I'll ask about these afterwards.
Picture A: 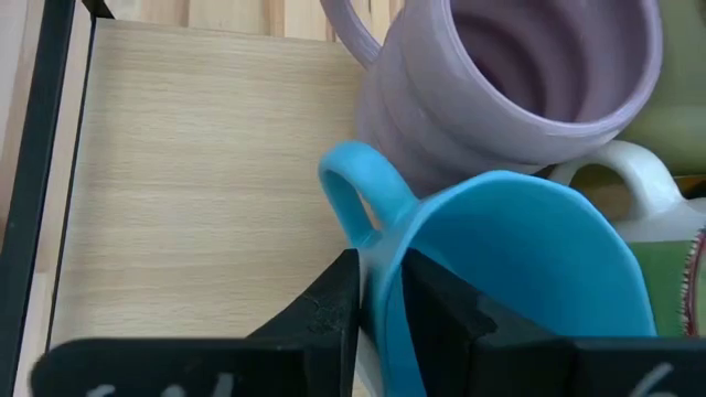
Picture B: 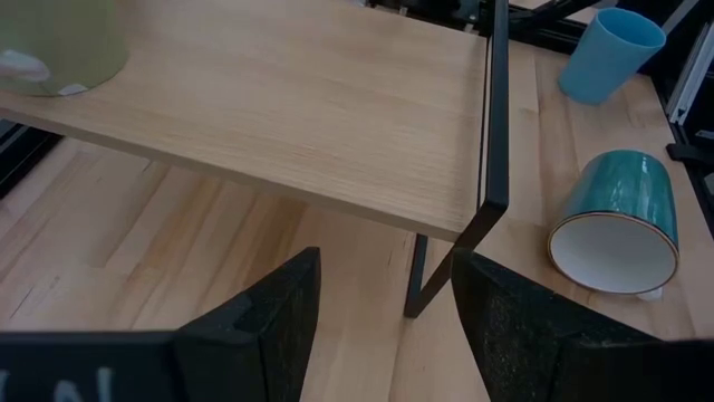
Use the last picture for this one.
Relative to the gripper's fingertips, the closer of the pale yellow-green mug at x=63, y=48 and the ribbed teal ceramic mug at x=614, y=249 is the pale yellow-green mug.
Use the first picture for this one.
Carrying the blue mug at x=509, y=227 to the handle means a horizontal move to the left in the frame.
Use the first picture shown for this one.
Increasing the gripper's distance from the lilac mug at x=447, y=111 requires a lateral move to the left.
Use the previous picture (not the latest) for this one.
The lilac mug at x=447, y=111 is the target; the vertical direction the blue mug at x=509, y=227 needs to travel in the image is up.
